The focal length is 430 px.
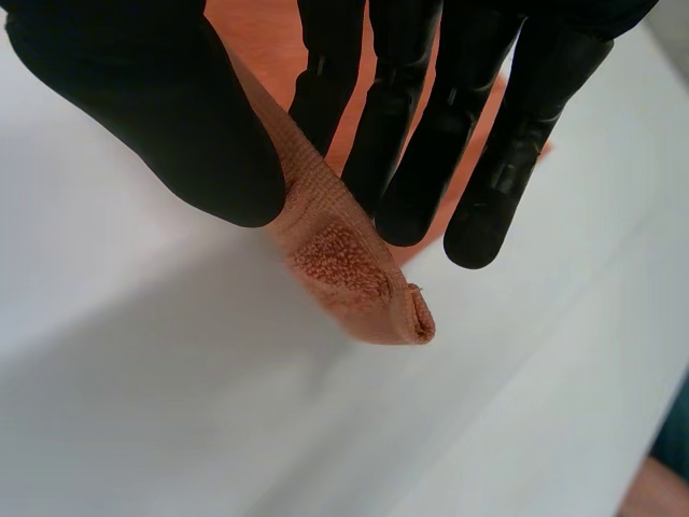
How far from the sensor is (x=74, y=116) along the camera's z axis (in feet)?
0.642

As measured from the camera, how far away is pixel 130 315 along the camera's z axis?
0.611ft

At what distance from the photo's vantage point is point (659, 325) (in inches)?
15.25

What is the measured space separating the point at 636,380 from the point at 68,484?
40.3 cm

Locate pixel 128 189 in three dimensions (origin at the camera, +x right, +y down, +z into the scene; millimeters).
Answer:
(-100, -31, 198)

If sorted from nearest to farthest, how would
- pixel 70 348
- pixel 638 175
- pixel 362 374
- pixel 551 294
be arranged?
pixel 70 348 < pixel 362 374 < pixel 551 294 < pixel 638 175

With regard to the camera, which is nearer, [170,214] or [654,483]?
[170,214]

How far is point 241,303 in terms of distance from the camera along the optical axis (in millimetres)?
210

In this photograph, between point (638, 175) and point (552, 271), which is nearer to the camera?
point (552, 271)

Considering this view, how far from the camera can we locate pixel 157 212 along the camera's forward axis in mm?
201

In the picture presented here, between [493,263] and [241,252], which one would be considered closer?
[241,252]

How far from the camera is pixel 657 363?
373 mm

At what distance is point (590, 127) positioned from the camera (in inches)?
16.71

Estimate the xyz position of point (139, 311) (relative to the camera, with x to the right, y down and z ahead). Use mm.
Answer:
(-90, 25, 188)

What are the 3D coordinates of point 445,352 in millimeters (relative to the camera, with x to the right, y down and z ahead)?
(64, 60, 261)

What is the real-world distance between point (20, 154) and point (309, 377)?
0.166m

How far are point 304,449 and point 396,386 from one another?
6.3 centimetres

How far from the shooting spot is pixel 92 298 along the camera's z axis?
0.594 ft

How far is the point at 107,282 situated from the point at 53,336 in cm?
2.9

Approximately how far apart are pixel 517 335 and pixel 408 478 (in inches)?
4.94

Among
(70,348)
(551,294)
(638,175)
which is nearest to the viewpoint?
(70,348)

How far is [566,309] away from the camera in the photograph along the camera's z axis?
327 mm

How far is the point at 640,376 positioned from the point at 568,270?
116mm
